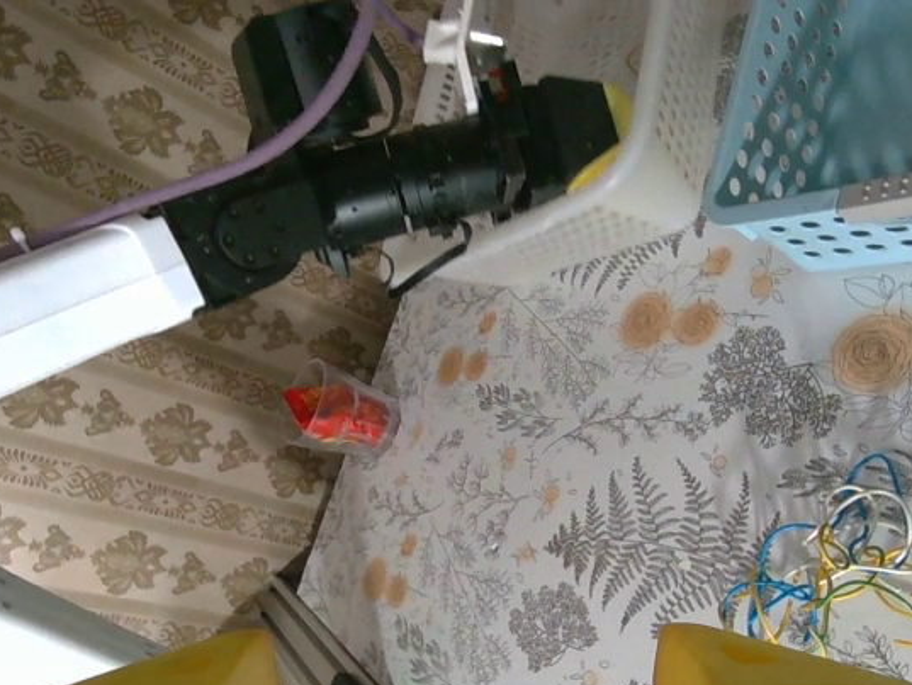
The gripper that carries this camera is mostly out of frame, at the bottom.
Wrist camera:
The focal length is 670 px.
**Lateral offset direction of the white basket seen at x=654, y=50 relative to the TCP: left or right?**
right

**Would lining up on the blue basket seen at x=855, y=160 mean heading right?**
Yes.

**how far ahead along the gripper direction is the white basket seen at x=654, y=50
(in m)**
0.317

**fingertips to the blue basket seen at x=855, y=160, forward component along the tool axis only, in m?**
0.294

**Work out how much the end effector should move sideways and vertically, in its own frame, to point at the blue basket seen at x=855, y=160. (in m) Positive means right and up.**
0.209, 0.044

